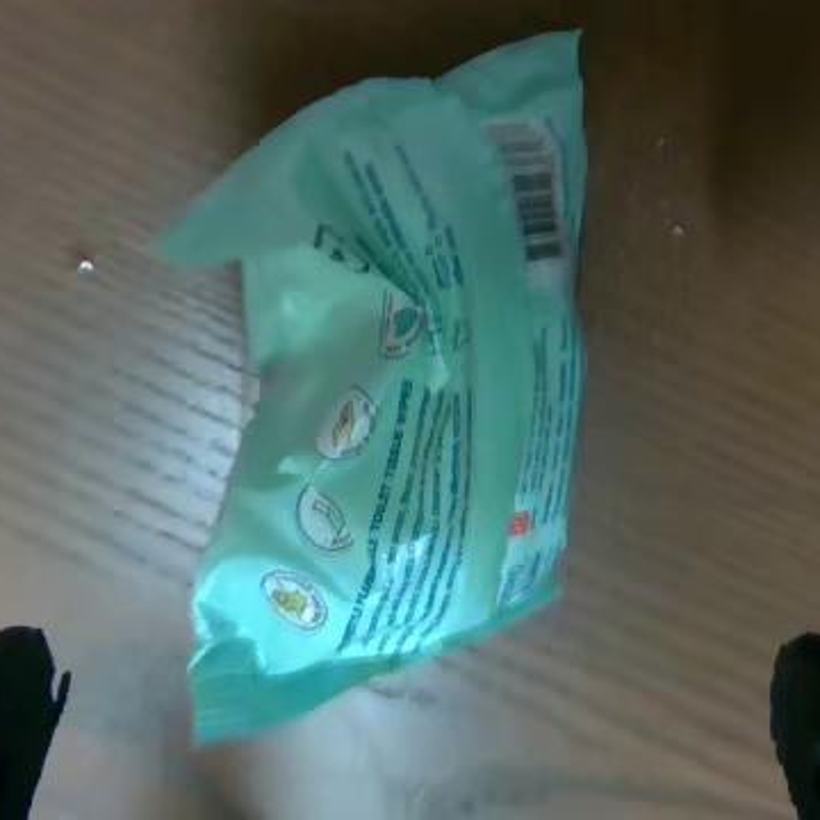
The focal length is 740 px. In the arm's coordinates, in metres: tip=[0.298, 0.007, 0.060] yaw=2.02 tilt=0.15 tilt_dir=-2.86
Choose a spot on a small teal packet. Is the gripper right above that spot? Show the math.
Small teal packet: at (392, 215)
Where the gripper would land: (400, 559)
Error right in the picture: about -0.001 m
Error up in the picture: about 0.055 m
Picture right, in the arm's axes = (cos(yaw), sin(yaw)) = (cos(2.02), sin(2.02)) = (-0.434, 0.901)
Picture up, in the arm's axes = (-sin(yaw), cos(yaw)) = (-0.901, -0.434)
Move = error right * picture right + error up * picture up = -0.001 * (-0.434, 0.901) + 0.055 * (-0.901, -0.434) = (-0.049, -0.025) m
Target = tip + move = (0.298, 0.007) + (-0.049, -0.025) = (0.249, -0.018) m
Distance to move = sqrt((-0.049)^2 + (-0.025)^2) = 0.055 m
Lined up (within 0.02 m)? 0.055 >= 0.02, so no
